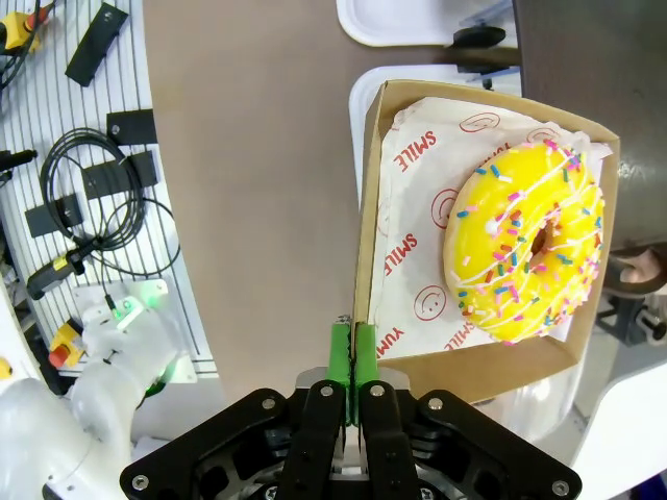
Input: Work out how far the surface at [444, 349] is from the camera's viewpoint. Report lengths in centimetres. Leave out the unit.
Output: 21.5
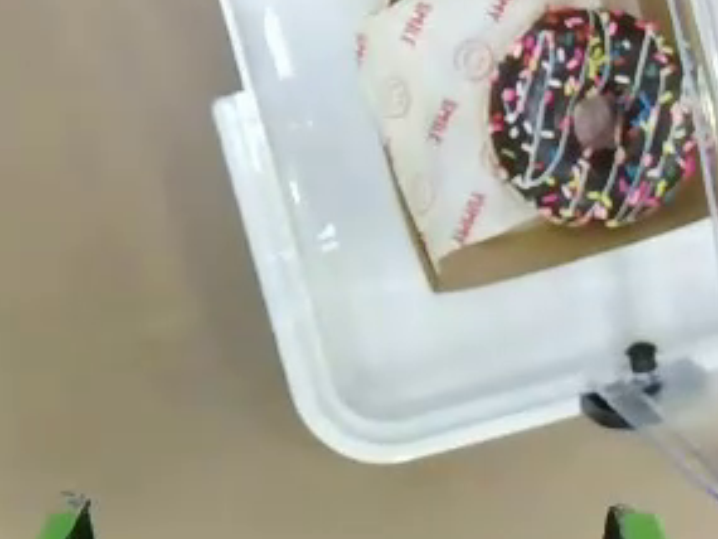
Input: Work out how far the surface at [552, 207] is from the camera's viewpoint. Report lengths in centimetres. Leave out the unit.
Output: 38.6
